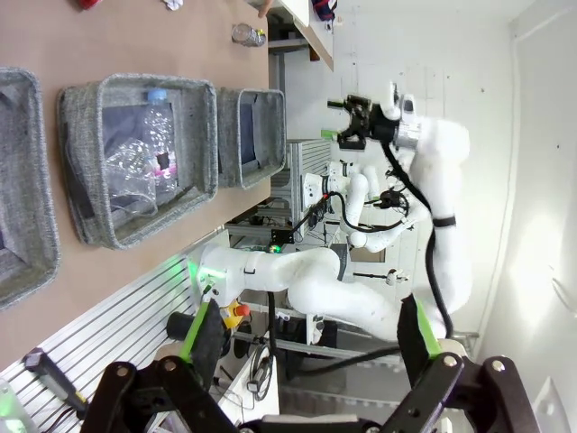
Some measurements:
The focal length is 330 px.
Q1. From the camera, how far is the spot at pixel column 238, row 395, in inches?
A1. I'd estimate 38.1 inches.

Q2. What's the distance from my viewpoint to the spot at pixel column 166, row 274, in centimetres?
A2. Maybe 80.5 centimetres.

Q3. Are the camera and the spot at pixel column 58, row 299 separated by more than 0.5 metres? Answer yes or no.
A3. No.

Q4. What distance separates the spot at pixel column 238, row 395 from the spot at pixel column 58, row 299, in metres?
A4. ~0.786 metres

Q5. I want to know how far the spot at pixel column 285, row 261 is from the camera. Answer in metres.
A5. Depth: 0.902 metres.

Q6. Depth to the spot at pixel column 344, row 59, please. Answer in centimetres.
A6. It's about 332.6 centimetres away.

